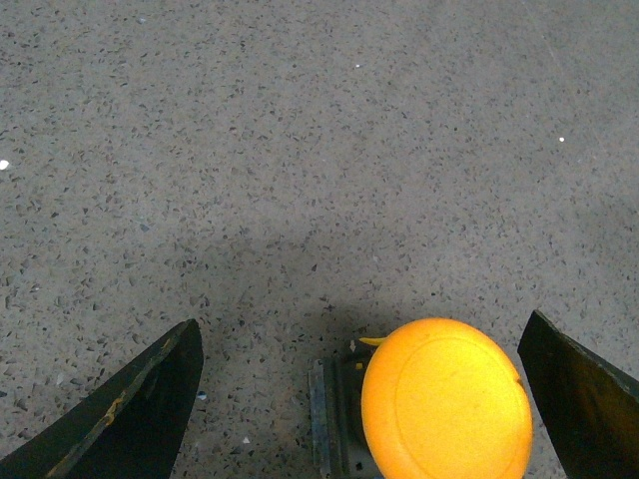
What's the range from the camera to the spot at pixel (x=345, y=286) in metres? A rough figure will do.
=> roughly 0.17 m
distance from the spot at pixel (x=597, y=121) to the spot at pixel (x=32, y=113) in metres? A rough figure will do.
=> roughly 0.34 m
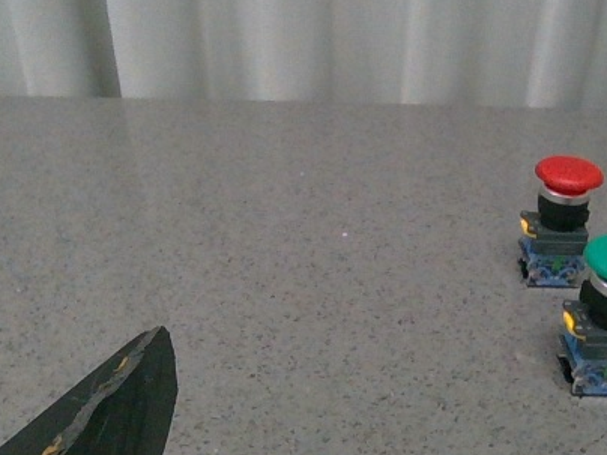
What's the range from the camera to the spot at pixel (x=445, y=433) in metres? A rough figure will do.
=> roughly 0.28 m
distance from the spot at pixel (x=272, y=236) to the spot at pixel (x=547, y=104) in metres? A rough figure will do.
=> roughly 0.40 m
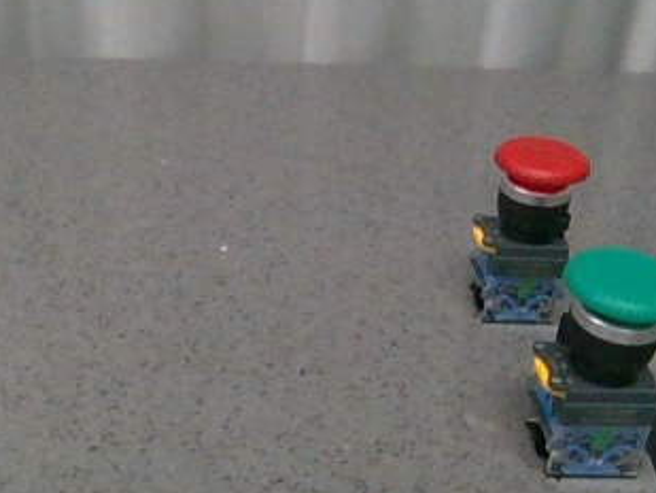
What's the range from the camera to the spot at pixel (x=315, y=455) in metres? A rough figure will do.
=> roughly 0.31 m
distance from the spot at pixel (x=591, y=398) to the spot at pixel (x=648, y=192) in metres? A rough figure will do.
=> roughly 0.26 m
